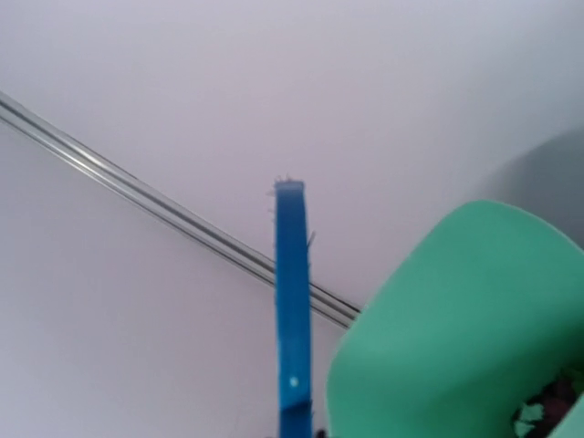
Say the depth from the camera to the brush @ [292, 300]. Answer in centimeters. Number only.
10.2

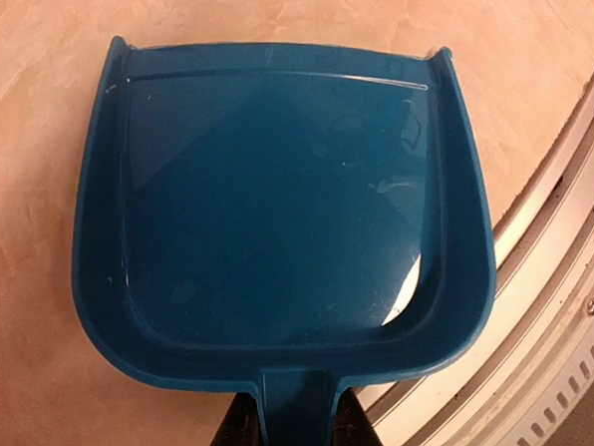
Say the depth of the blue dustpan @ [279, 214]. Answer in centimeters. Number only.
11.0

